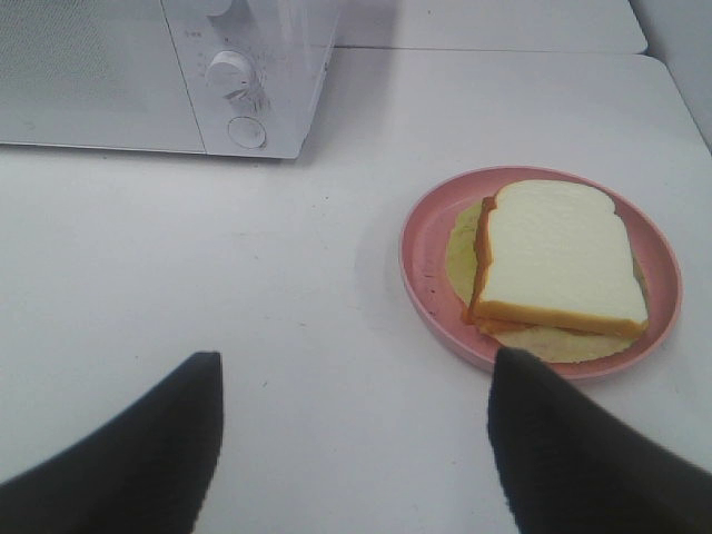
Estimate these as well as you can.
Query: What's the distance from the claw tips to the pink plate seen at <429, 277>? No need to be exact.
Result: 335 mm.
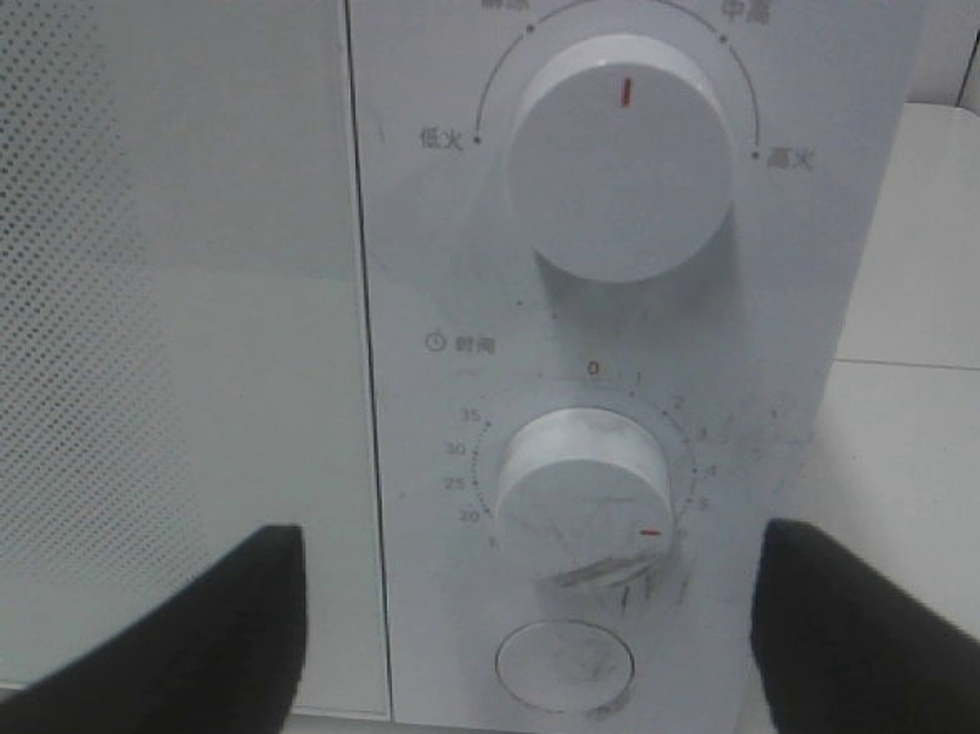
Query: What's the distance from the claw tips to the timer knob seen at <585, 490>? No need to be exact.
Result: 48 mm.
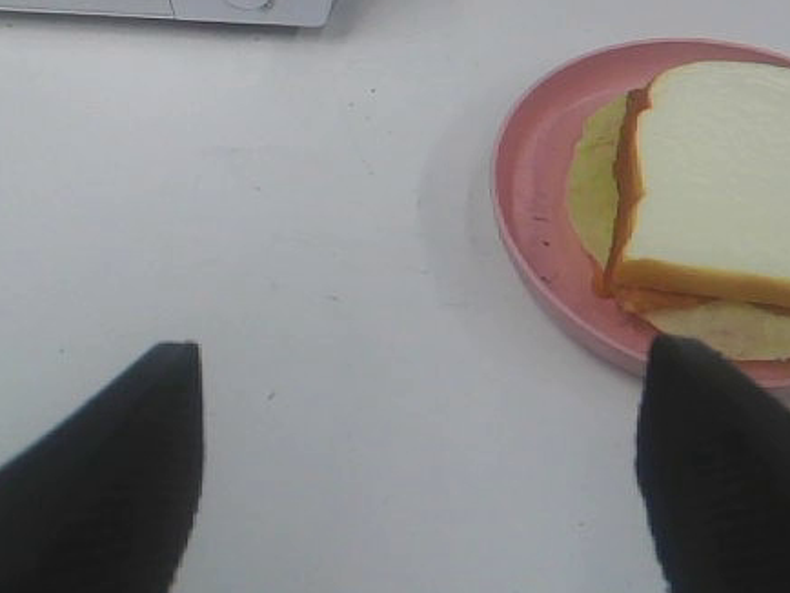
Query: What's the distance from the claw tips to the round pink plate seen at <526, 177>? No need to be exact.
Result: 349 mm.
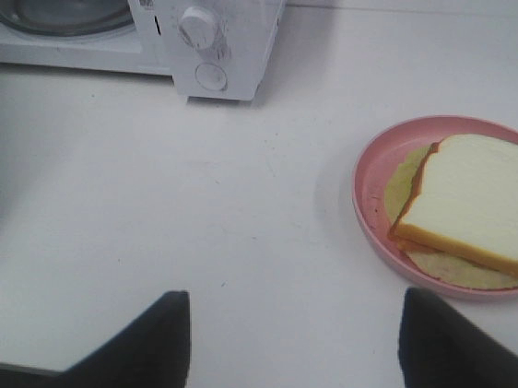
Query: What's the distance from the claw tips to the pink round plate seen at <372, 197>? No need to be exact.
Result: 353 mm.
